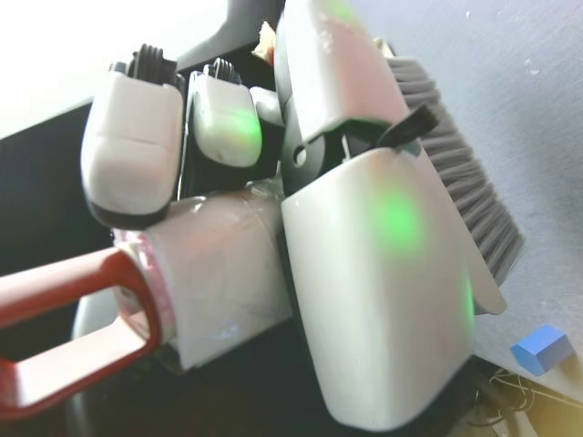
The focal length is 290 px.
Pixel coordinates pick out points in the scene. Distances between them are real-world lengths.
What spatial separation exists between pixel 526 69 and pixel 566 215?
10.2 centimetres

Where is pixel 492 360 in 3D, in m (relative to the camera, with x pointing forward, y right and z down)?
(0.360, 0.255, 0.173)

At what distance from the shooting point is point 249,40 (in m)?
0.460

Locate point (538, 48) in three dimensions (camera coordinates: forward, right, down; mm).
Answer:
(165, 147, -107)

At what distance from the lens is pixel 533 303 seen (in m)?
0.253

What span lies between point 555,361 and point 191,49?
561mm

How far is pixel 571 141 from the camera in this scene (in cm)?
17.1

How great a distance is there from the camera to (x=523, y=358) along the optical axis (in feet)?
0.812

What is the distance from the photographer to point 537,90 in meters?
0.175

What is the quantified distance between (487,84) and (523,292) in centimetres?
18.7

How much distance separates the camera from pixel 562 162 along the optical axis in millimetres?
180

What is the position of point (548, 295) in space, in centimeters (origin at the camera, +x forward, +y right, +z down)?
(23.3, 21.3, 5.7)

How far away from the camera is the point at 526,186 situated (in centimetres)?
21.0

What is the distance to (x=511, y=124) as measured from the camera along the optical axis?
7.90 inches

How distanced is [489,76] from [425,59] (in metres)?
0.063

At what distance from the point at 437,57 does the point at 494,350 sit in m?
0.335

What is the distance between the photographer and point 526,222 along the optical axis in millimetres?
222
